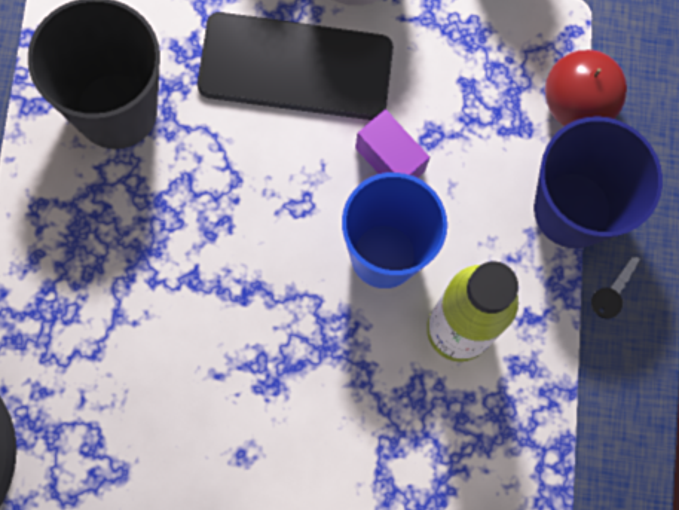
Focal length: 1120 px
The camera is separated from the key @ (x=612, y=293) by 817 mm.
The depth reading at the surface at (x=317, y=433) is 785 mm.
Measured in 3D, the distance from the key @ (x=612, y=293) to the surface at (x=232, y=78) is 324 mm.
